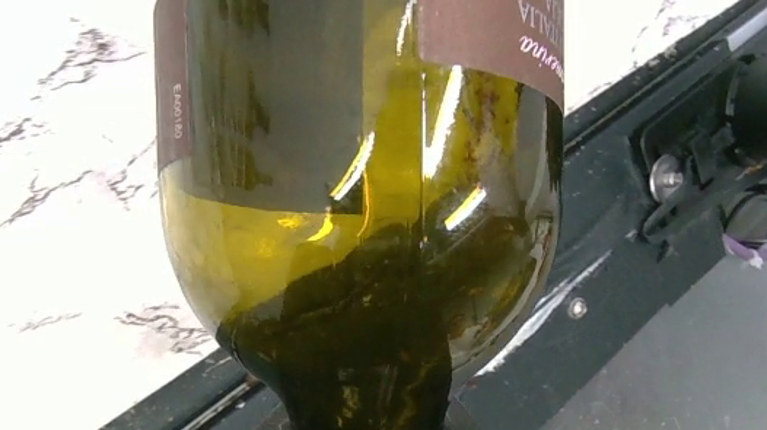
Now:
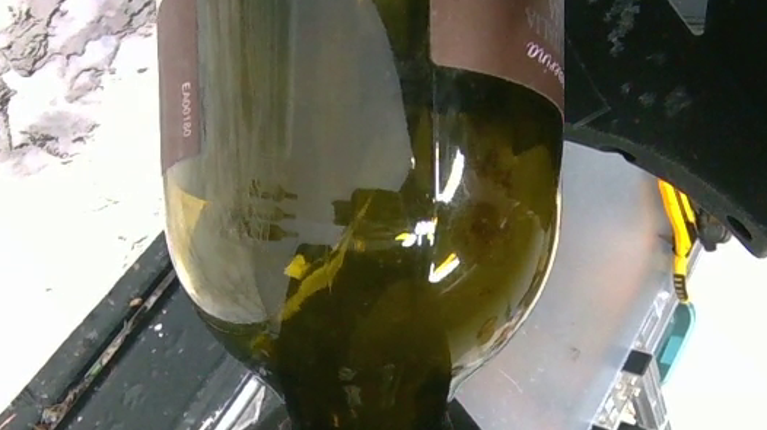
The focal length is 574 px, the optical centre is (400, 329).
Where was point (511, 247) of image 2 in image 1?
moved
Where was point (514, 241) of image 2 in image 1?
moved
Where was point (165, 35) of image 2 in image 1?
moved
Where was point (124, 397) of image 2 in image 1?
hidden
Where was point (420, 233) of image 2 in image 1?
moved
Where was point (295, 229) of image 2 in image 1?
moved
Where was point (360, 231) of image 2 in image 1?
moved
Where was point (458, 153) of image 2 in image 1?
moved
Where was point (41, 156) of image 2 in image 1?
hidden
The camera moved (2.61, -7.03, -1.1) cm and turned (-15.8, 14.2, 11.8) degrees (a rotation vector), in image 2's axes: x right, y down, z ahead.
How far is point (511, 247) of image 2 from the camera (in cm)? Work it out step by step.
Match in image 1: it moved, so can't triangulate
Depth: about 9.3 cm
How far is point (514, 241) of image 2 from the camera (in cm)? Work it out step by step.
Match in image 1: it moved, so can't triangulate
Depth: about 9.3 cm
